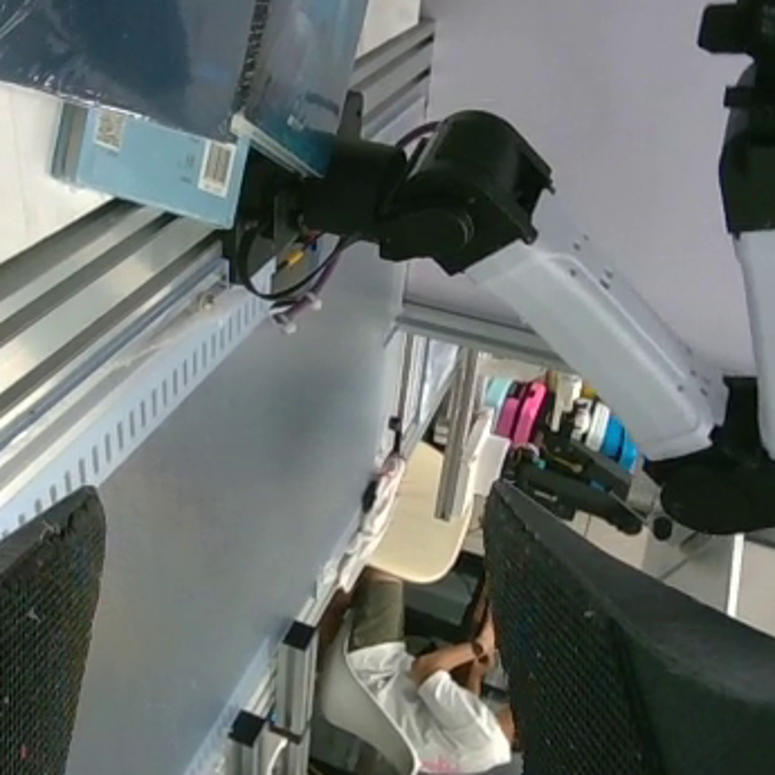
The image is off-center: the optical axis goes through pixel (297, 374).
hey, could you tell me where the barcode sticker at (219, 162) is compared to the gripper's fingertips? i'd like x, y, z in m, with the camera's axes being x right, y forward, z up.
-0.039, 0.299, 0.127

